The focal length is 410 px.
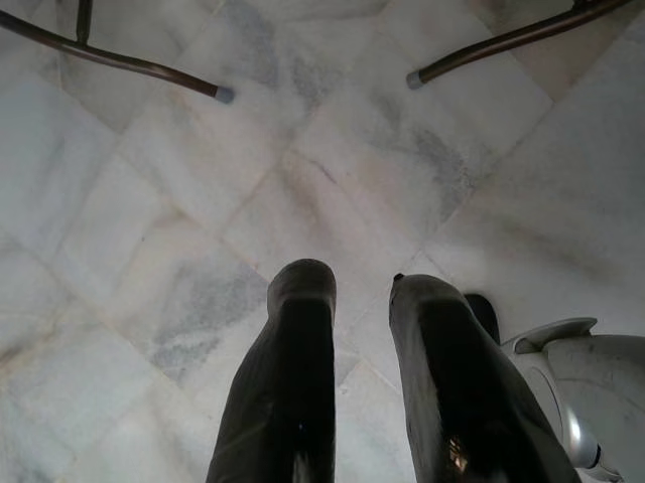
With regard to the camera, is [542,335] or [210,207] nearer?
[542,335]

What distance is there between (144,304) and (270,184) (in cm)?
33.1

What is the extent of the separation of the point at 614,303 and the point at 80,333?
0.939 m

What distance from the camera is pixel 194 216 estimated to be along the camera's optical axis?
75.8 centimetres

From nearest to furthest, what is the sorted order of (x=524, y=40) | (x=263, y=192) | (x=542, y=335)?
(x=542, y=335) → (x=524, y=40) → (x=263, y=192)

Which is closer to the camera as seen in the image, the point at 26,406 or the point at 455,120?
the point at 455,120

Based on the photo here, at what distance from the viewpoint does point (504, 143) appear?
2.139 feet

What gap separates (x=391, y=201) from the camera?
0.684m

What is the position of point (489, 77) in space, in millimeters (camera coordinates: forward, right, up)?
(658, 261, 260)

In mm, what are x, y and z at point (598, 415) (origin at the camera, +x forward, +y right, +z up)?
(250, 165, -107)

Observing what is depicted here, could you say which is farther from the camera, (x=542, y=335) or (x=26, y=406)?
(x=26, y=406)

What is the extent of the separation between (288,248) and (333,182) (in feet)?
0.447

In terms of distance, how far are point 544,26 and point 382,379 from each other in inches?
23.21

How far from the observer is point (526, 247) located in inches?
25.30

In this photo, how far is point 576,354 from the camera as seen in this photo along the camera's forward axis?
28.4 centimetres

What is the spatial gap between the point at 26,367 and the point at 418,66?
0.947 m

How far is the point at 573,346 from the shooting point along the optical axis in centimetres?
29.3

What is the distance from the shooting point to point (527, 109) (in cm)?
64.7

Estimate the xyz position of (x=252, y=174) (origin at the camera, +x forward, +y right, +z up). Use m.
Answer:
(0.736, -0.131, 0.117)

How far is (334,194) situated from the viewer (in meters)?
0.704

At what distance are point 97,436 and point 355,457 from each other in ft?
1.650

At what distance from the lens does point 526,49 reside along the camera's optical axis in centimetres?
64.3

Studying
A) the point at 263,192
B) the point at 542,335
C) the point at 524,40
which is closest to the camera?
the point at 542,335
